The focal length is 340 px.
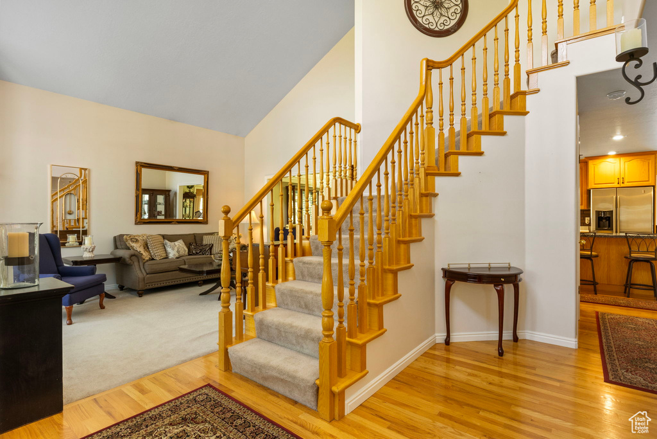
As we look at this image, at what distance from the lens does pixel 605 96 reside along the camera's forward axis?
3227 millimetres

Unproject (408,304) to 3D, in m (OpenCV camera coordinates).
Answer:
(0.61, 0.65, 2.60)

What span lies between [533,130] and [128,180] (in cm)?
589

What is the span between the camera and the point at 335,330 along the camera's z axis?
2.16 meters

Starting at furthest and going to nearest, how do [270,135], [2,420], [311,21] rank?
[270,135] → [311,21] → [2,420]

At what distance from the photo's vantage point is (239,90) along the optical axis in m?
6.41

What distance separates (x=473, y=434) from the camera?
1.73 metres

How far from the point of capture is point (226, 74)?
5.94 metres

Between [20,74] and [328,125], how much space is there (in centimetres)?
434

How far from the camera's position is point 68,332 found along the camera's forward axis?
3.35m

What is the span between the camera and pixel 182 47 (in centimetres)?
512

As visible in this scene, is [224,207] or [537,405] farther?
[224,207]

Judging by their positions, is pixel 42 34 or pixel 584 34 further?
pixel 42 34

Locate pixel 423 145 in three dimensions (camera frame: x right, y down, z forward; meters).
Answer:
(0.83, -0.64, 2.97)

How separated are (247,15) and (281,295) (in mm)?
4477

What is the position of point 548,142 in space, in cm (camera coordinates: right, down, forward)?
(192, -67, 295)

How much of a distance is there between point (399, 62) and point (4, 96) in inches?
207

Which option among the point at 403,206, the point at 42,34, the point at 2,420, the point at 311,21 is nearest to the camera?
the point at 2,420

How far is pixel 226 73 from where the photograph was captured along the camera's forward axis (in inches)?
233

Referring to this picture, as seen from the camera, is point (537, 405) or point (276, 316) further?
point (276, 316)

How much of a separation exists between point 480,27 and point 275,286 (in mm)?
4193

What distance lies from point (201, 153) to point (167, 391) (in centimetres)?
542

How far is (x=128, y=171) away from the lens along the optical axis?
5.74 metres
